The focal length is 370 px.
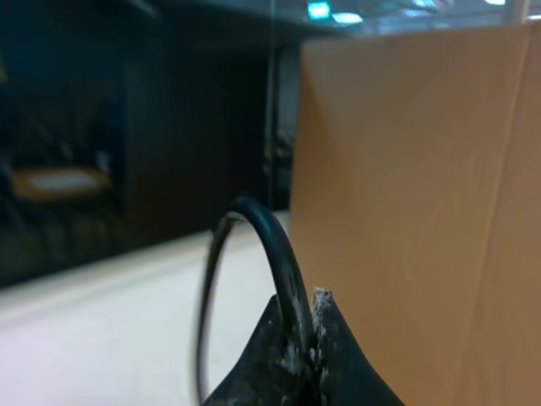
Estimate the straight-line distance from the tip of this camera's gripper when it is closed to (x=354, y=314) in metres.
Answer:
0.693

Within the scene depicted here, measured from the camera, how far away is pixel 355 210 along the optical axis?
0.700 meters

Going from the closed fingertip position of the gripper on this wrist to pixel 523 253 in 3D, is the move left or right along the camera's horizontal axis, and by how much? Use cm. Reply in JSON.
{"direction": "right", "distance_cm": 36.4}

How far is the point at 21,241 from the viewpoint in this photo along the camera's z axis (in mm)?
590

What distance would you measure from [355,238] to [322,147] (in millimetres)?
194

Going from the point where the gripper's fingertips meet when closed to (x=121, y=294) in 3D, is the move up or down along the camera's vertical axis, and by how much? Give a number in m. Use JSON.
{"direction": "down", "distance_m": 0.112}

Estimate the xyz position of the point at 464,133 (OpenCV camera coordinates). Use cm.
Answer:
(29.9, -10.7, 54.1)

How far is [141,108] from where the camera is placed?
2.225 ft

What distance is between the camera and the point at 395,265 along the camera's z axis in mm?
658

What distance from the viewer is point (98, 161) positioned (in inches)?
25.44

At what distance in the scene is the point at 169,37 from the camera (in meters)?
0.691

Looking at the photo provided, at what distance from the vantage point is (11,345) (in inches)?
19.83

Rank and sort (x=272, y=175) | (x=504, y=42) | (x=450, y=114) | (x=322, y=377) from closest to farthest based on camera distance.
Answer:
(x=322, y=377) → (x=504, y=42) → (x=450, y=114) → (x=272, y=175)

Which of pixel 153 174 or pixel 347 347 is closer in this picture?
pixel 347 347

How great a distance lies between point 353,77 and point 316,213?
0.282 metres

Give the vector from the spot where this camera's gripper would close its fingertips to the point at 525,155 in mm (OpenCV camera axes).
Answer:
(353, -102, 394)

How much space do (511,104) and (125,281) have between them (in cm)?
65.5

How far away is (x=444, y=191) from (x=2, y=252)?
0.694 meters

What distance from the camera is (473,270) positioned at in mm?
561

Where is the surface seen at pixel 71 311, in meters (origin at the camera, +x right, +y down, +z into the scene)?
(-0.290, 0.159, 0.550)

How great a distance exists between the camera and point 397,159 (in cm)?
62.5

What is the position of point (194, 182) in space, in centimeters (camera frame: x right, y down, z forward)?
(-15.8, -4.4, 77.6)

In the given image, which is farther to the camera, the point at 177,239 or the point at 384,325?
the point at 177,239

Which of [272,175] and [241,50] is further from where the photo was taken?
[272,175]

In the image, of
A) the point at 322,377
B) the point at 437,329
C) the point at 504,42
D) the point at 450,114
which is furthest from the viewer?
the point at 437,329

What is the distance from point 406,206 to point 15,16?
0.668 meters

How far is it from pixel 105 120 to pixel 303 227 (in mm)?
436
